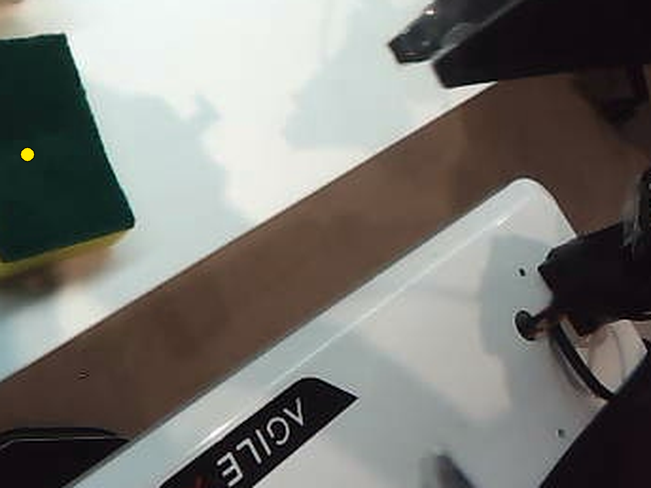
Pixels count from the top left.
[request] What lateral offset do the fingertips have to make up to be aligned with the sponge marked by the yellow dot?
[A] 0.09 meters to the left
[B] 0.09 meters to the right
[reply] [A]
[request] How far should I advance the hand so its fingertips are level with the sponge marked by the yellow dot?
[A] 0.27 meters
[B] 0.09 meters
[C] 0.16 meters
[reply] [A]
